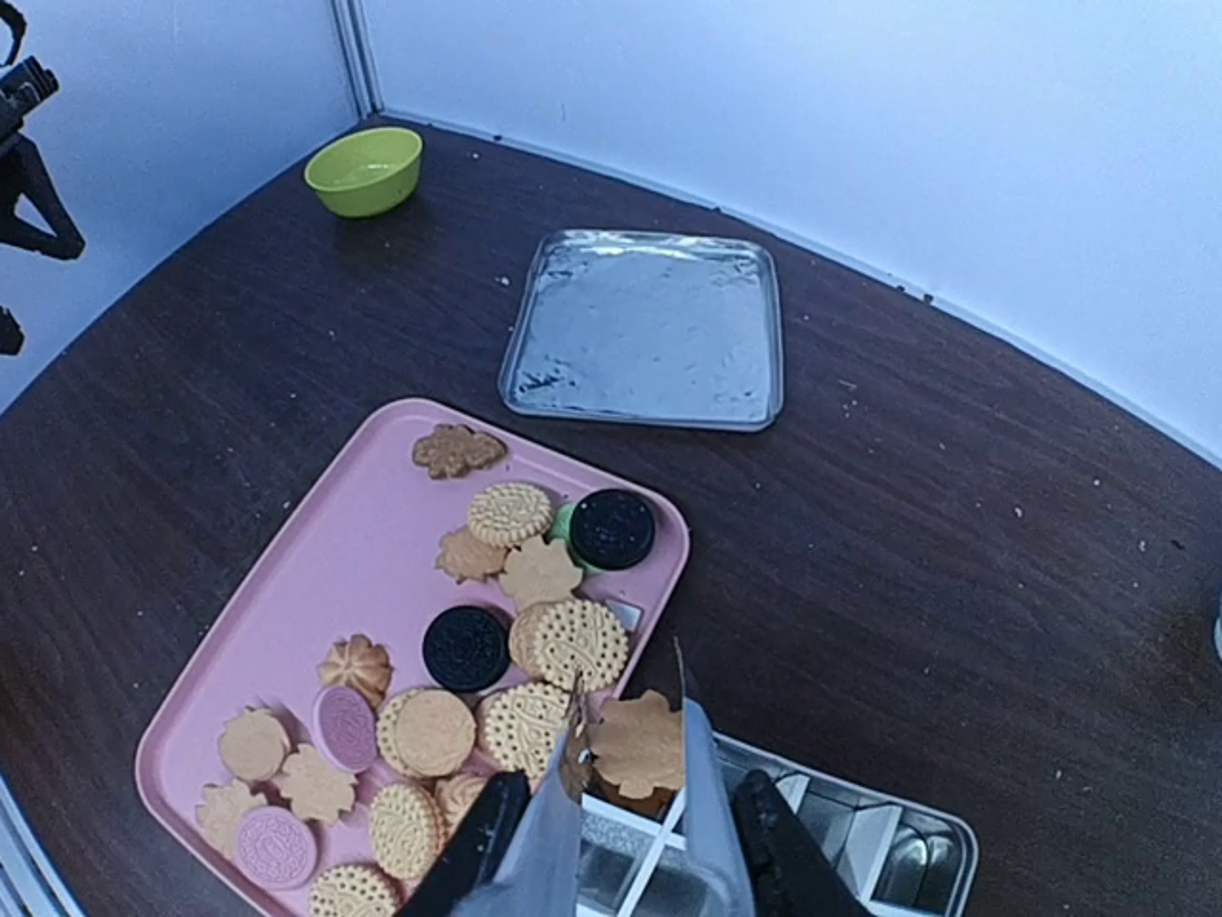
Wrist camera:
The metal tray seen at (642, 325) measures 0.19m across.
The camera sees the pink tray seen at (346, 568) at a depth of 0.35m.
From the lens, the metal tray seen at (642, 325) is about 0.46m away.
